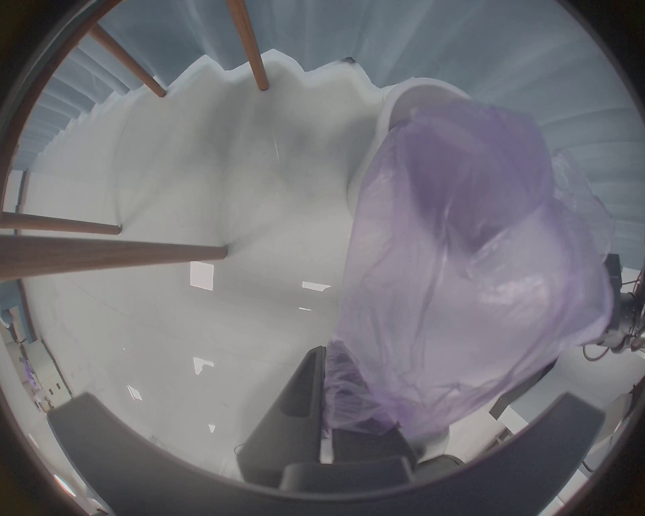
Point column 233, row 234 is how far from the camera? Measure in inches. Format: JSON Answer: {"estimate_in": 13.8}
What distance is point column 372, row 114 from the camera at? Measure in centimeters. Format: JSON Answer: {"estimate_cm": 35.8}
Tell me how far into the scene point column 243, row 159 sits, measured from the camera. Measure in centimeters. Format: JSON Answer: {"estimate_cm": 33.4}
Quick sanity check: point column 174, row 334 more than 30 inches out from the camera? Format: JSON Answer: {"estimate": false}
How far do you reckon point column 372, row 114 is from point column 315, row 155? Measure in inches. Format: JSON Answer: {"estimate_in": 7.8}
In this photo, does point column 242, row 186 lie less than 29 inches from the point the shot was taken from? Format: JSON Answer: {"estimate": true}
